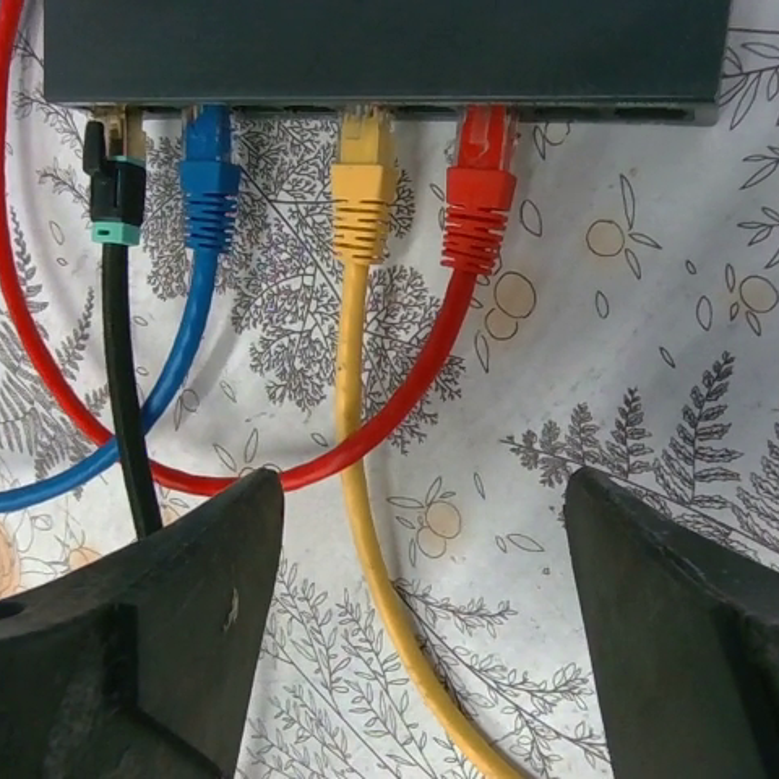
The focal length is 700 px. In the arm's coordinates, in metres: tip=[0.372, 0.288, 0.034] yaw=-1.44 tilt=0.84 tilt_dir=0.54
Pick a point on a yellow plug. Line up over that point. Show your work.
Yellow plug: at (365, 171)
Spot straight below the gripper: (472, 457)
Gap right in the picture ~ -0.017 m
Gap up in the picture ~ 0.068 m
Picture right, in the arm's axes = (cos(yaw), sin(yaw)) = (cos(-1.44), sin(-1.44)) = (0.130, -0.991)
Picture up, in the arm's axes = (-sin(yaw), cos(yaw)) = (0.991, 0.130)
Move = gap right * picture right + gap up * picture up = -0.017 * (0.130, -0.991) + 0.068 * (0.991, 0.130) = (0.065, 0.026) m
New position = tip + move = (0.372, 0.288) + (0.065, 0.026) = (0.437, 0.314) m
Distance to move = sqrt(0.065**2 + 0.026**2) = 0.070 m
Already lined up (within 0.02 m)? 0.070 >= 0.02, so no
